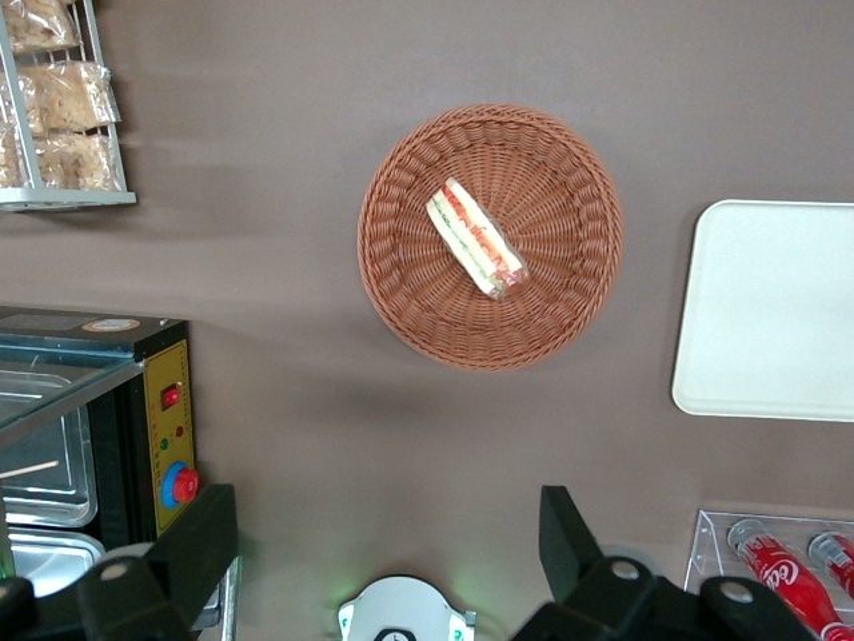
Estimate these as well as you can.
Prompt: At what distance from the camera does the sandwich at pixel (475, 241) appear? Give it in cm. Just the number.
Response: 53.1

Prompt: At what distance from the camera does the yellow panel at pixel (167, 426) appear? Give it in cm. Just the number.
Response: 63.7

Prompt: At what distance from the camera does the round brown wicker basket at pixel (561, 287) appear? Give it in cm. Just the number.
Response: 61.8

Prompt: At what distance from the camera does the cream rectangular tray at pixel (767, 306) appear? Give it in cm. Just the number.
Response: 62.3

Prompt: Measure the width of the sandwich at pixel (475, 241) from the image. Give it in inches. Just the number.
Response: 2.0

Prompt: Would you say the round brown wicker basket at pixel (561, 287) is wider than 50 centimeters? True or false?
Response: false

